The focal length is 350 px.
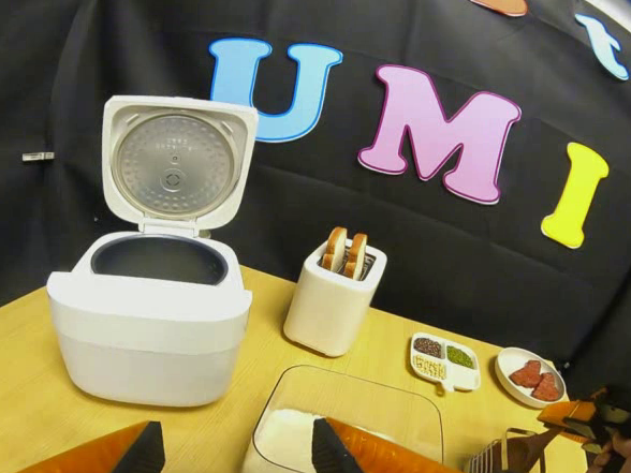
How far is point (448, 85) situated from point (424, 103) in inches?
3.37

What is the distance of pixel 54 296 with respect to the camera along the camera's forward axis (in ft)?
0.85

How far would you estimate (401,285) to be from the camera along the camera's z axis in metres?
0.83

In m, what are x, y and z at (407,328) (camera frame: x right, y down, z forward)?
(0.213, 0.224, 0.725)

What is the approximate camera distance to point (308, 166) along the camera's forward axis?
2.618 feet

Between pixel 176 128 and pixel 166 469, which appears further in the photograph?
pixel 176 128

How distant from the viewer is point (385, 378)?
546 mm

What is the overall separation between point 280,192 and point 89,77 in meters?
0.69

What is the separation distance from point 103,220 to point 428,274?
92.1cm

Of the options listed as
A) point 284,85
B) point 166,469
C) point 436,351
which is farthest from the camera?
point 284,85

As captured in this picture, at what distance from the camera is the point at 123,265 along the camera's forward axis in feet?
1.58

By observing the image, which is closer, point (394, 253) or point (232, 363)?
point (232, 363)

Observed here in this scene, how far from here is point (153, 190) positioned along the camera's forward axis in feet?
1.69

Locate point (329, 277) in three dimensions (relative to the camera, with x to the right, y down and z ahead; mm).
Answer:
(23, 70, 525)

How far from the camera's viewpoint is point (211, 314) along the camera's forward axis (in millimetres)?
310

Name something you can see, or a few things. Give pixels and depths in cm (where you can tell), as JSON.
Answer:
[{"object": "white toaster", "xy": [334, 308], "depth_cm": 53.4}, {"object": "white rice cooker", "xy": [148, 333], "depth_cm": 28.6}, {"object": "wire chopstick holder", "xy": [509, 457]}]

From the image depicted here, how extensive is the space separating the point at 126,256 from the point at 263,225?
1.328 ft

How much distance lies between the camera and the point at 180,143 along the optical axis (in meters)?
0.48
